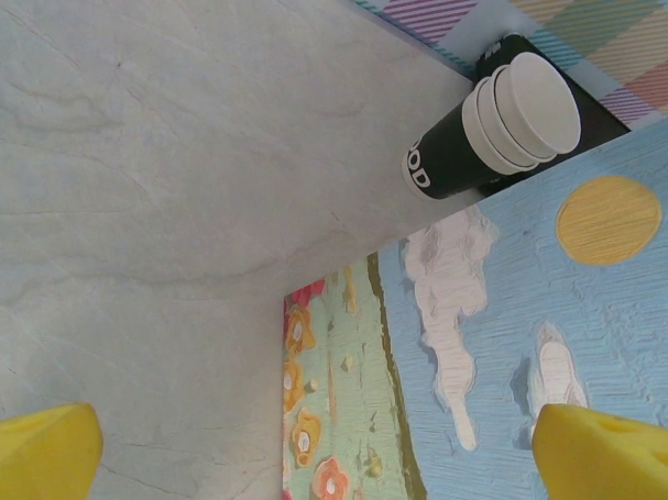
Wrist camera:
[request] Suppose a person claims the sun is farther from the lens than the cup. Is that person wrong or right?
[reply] Wrong.
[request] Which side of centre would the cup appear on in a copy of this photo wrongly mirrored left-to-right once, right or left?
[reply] Left.
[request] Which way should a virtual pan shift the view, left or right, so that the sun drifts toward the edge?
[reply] Left.
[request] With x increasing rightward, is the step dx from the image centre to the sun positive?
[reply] Yes.
